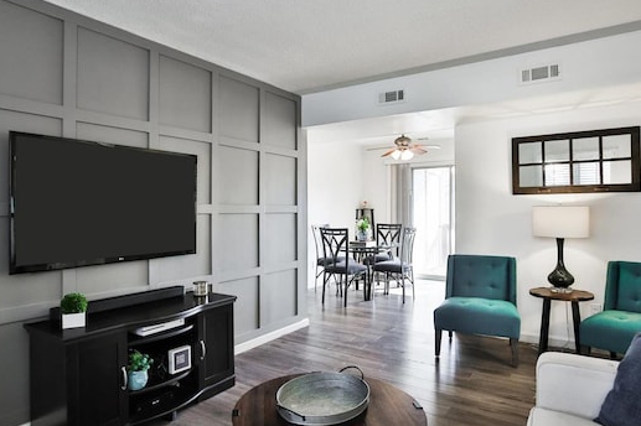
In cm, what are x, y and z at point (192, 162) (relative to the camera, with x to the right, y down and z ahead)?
(-108, -43, 351)

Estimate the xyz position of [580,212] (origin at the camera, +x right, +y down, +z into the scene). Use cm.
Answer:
(224, -1, 372)

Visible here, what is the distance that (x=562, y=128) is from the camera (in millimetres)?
4133

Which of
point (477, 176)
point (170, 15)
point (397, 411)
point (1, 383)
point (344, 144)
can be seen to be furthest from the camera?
point (344, 144)

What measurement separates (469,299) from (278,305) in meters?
1.94

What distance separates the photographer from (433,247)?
344 inches

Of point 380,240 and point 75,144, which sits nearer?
point 75,144

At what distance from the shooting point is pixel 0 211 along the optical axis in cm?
241

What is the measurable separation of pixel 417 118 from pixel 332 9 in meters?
1.79

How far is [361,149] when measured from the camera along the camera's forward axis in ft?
29.3

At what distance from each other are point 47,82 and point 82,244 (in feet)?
3.53

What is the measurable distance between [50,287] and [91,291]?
27 centimetres

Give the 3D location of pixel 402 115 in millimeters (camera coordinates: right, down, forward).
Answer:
(812, -972, 4218)

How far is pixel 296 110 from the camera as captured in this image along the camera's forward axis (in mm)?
4858

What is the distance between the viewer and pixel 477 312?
3710mm

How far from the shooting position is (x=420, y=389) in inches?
127

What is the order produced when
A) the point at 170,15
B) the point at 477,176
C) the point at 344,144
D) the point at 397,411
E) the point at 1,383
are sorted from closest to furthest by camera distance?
the point at 397,411 < the point at 1,383 < the point at 170,15 < the point at 477,176 < the point at 344,144

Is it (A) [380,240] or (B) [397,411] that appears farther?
(A) [380,240]

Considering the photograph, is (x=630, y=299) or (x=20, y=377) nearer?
(x=20, y=377)

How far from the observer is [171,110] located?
3.44m

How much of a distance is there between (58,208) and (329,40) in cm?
234

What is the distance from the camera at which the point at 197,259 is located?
367cm

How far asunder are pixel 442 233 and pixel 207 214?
19.9 feet
